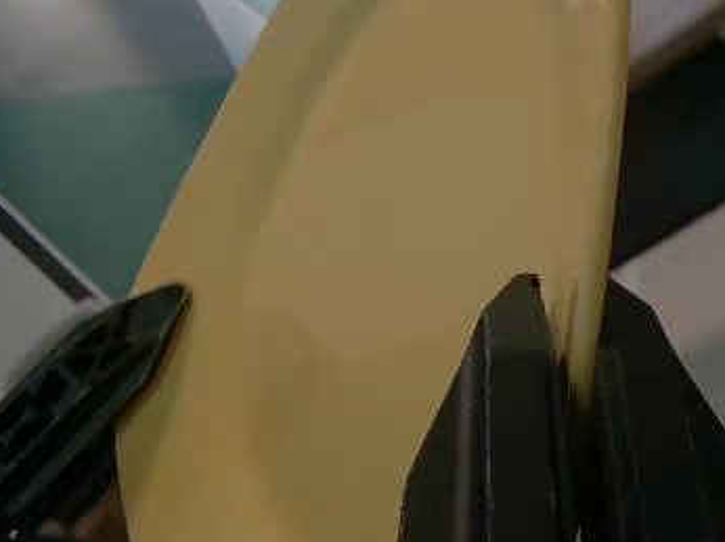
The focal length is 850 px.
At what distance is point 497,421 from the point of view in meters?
0.074

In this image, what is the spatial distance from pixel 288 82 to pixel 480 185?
0.326ft

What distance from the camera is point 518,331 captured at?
83 mm

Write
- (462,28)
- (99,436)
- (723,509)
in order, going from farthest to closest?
(99,436) > (462,28) > (723,509)

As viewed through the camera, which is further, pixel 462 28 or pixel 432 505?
pixel 462 28

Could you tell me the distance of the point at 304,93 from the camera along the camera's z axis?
0.737 ft

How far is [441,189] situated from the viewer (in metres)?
0.158

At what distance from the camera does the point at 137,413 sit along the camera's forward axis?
0.730 feet

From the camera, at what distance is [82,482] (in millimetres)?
230

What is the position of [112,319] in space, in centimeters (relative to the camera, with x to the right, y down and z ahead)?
(-6.3, 1.2, 22.7)

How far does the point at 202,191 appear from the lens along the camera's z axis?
0.242 meters

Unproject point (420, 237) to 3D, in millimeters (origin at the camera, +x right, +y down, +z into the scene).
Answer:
(11, -7, 160)

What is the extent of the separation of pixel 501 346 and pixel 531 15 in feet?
0.267

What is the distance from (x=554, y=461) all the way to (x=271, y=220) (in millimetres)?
161

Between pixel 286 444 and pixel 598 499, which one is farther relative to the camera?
pixel 286 444

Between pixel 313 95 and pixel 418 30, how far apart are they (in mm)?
47

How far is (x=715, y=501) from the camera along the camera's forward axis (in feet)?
0.226

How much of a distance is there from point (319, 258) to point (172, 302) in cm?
5.1

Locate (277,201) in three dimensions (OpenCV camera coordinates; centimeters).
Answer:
(-2.2, -1.9, 22.5)

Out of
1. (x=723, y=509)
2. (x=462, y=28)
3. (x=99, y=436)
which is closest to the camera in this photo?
(x=723, y=509)

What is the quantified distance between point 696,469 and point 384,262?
104 mm

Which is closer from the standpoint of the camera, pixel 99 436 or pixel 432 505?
pixel 432 505

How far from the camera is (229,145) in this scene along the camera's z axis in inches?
9.49
